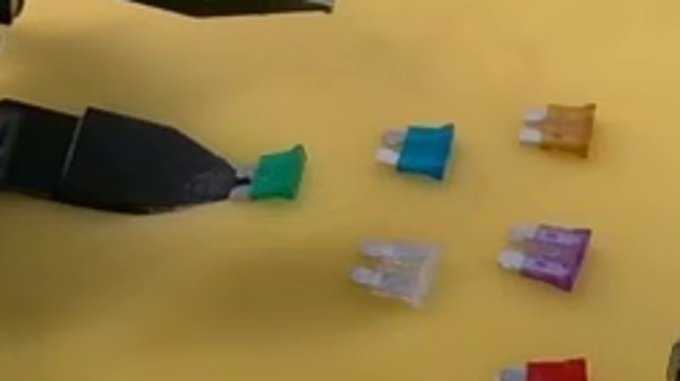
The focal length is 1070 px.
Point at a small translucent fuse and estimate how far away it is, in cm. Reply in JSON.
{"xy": [539, 251], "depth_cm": 26.1}
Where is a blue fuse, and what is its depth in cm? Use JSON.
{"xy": [420, 153], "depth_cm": 28.5}
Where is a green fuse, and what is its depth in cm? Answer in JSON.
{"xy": [276, 180], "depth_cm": 28.4}
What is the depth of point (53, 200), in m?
0.285
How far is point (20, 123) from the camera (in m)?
0.291
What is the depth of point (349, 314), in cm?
25.2
